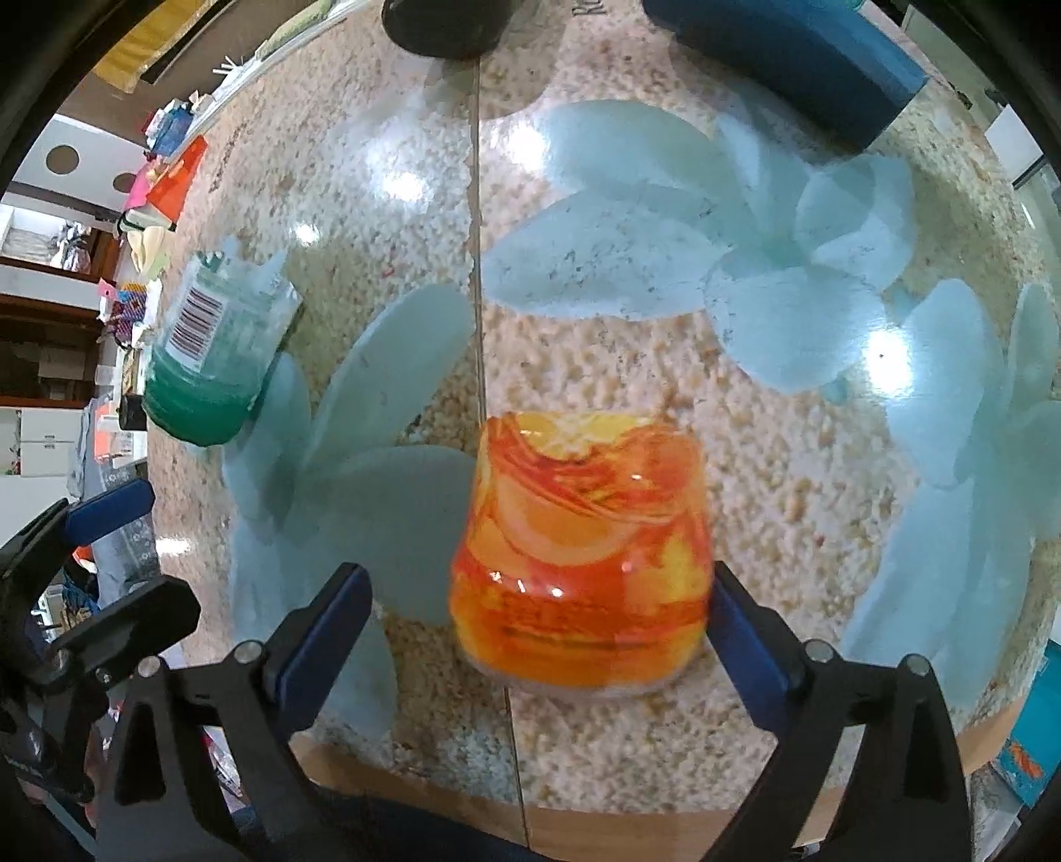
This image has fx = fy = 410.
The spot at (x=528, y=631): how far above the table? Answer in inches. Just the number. 2.5
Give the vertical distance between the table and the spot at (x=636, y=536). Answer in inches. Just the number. 2.2
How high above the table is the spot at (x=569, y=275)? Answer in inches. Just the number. 0.0
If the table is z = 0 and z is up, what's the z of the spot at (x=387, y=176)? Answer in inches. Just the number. 0.0
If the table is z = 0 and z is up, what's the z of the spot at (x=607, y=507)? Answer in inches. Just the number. 2.2
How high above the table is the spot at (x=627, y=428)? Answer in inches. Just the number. 2.0
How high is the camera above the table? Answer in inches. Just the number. 5.1
